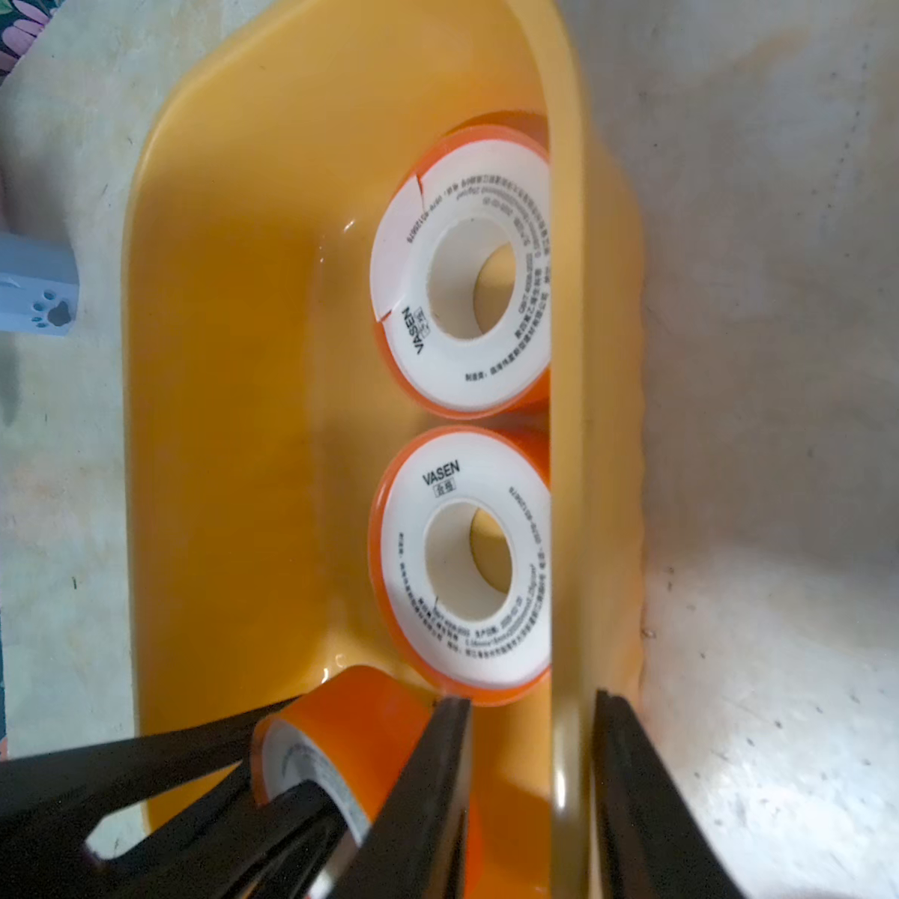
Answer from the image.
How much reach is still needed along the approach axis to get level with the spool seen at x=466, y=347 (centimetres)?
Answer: 6.9
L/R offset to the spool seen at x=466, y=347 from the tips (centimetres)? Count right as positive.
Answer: -1.3
